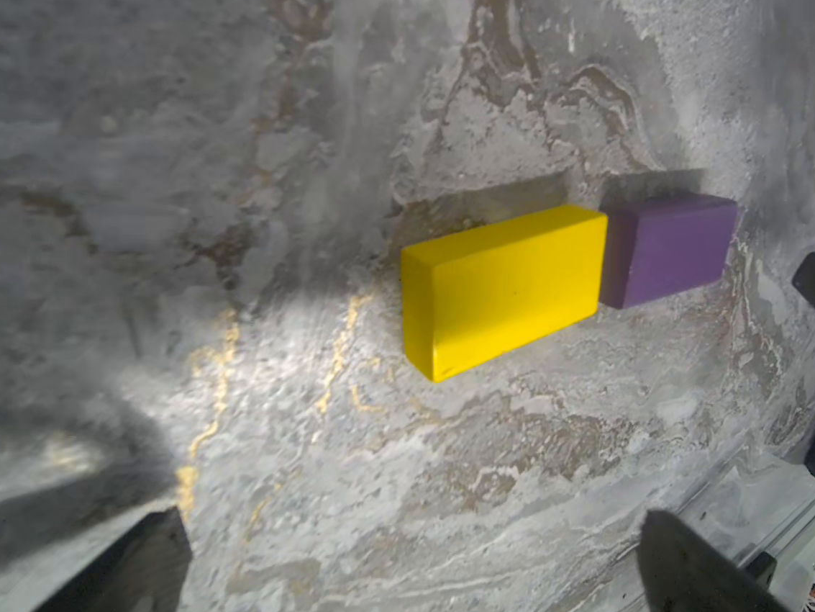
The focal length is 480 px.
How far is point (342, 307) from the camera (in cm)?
11.5
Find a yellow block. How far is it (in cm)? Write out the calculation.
Location: (501, 283)
Edges: (489, 225), (522, 344)
Span in pixels = √((522 - 489)² + (344 - 225)²) = 123 px
Actual span ≈ 3.1 cm
Depth = focal length × actual span / span in pixels = 480 × 3.1 / 123 = 12.1 cm
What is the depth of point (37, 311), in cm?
8.3
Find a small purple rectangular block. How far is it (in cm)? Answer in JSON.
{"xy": [673, 235], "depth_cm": 15.6}
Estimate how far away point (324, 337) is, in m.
0.115
